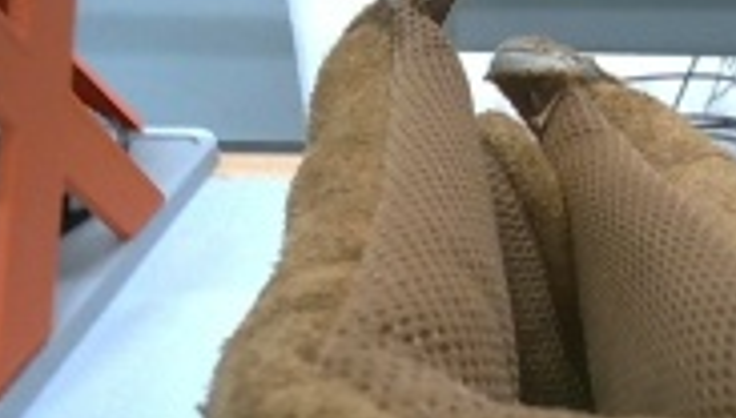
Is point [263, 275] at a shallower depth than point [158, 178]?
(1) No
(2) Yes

2

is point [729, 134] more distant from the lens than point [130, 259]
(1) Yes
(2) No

1

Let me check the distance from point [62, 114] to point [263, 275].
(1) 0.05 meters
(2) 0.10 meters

2

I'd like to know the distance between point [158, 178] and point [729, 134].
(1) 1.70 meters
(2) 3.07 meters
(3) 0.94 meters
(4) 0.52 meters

1

